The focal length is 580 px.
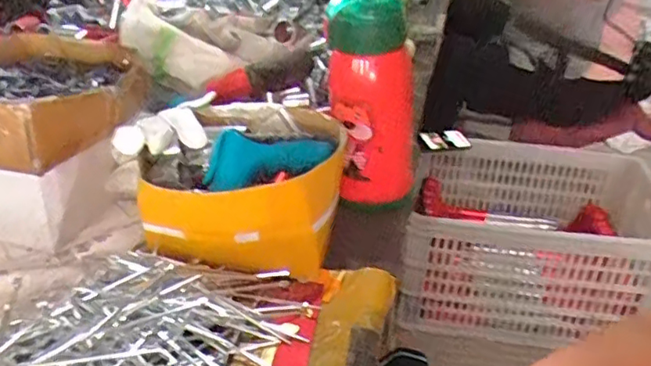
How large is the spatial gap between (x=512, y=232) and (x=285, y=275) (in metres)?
0.70

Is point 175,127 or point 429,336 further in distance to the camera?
point 429,336

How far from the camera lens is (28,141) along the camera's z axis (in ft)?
1.49

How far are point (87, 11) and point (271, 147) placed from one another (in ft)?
2.40

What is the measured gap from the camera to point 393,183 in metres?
0.57

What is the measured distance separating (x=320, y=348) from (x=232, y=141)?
0.18 meters

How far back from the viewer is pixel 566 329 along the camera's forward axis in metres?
1.17

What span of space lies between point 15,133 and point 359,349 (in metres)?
0.32

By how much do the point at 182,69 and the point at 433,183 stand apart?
0.86 metres

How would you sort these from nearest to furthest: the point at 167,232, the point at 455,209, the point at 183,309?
the point at 183,309
the point at 167,232
the point at 455,209

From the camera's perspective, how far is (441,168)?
140.3 cm

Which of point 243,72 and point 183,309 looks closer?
point 183,309

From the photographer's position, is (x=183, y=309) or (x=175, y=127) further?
(x=175, y=127)

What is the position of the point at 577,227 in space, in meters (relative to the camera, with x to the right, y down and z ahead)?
(0.556, 0.097, 1.268)

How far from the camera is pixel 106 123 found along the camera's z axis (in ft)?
1.72

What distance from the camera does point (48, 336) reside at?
0.43 meters

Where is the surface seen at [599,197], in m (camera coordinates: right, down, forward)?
(0.665, 0.035, 1.397)

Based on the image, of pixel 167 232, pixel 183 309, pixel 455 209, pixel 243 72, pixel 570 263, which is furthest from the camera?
pixel 455 209

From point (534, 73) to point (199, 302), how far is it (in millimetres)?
1336

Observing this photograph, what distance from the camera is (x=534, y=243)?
3.533 feet

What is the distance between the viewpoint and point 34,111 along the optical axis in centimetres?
45.0

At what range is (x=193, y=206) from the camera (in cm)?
46.1

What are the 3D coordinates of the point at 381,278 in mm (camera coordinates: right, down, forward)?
(48, 82, 495)
